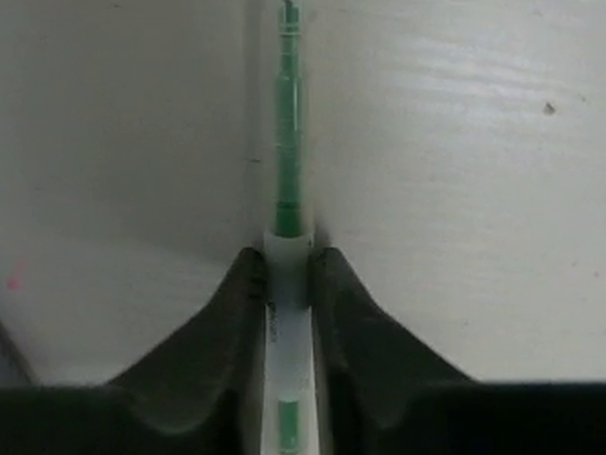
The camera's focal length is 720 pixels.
How much more depth does point (304, 414) have than point (115, 139) (centimeters)?
4.5
Find the depth of point (248, 102). Measure in centimeters.
12.6
Which is the far one, point (343, 412) or point (101, 170)?
point (101, 170)
So how far away from us is point (104, 192) in this picture (centimeters)?
13.6
